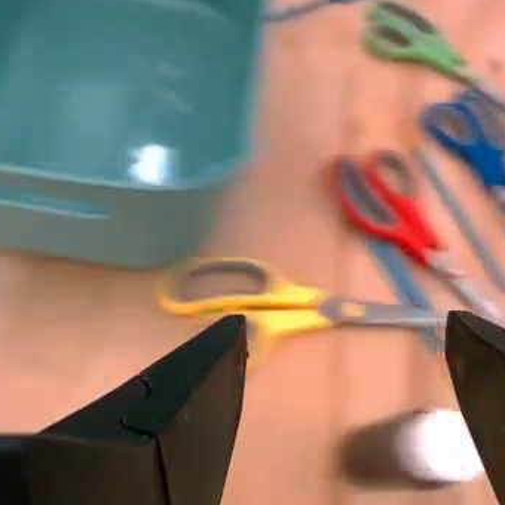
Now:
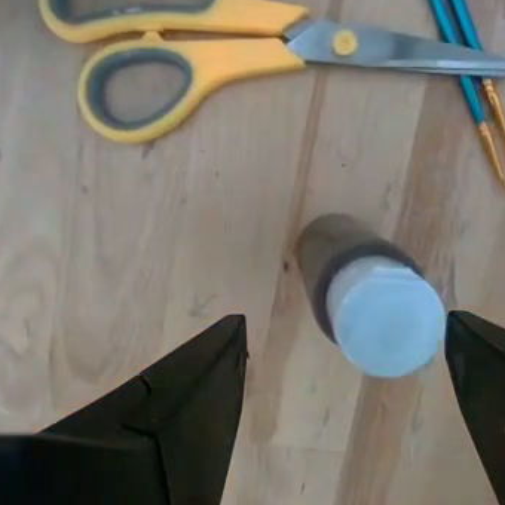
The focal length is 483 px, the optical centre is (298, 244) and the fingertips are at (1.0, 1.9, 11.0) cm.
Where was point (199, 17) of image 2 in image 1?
[262, 296]
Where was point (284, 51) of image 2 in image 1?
[317, 316]
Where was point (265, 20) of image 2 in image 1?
[304, 297]
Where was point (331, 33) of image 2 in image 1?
[345, 304]
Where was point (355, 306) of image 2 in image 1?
[420, 444]
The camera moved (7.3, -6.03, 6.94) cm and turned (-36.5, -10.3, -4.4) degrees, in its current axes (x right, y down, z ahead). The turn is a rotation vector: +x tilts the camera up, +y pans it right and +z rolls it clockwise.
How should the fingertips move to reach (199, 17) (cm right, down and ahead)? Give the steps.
In image 1: (262, 296)
Lens distortion: small
Corrected for the turn = (262, 296) rotated by (36.5, 10.3, 4.4) degrees = (363, -40)
Parallax in x = 363 - 199 = 164 px
Pixels from centre = 363 - 298 = 65 px
Depth = (focal length × move right - pixels from centre × move ahead) / parallax = (483 × 7.3 - 65 × 6.94) / 164 = (3525.9 - 451.1) / 164 = 3074.8 / 164 = 18.7 cm
Right of the camera = (x - centre x) × depth / focal length = (199 - 298) × 18.7 / 483 = -3.8 cm
Down from the camera = (y - centre y) × depth / focal length = (17 - 244) × 18.7 / 483 = -8.8 cm
From the fingertips = (right, down, depth) - fingertips = (-3.8, -8.8, 18.7) - (1.0, 1.9, 11.0) = (-4.8, -10.7, 7.7) cm
Between the fingers? no
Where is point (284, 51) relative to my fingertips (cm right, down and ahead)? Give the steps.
In image 1: (317, 316)
Lens distortion: small
Corrected for the turn = (317, 316) rotated by (36.5, 10.3, 4.4) degrees = (423, -11)
Parallax in x = 423 - 284 = 139 px
Pixels from centre = 423 - 298 = 125 px
Depth = (focal length × move right - pixels from centre × move ahead) / parallax = (483 × 7.3 - 125 × 6.94) / 139 = (3525.9 - 867.5) / 139 = 2658.4 / 139 = 19.1 cm
Right of the camera = (x - centre x) × depth / focal length = (284 - 298) × 19.1 / 483 = -0.6 cm
Down from the camera = (y - centre y) × depth / focal length = (51 - 244) × 19.1 / 483 = -7.6 cm
From the fingertips = (right, down, depth) - fingertips = (-0.6, -7.6, 19.1) - (1.0, 1.9, 11.0) = (-1.6, -9.5, 8.1) cm
Between the fingers? no
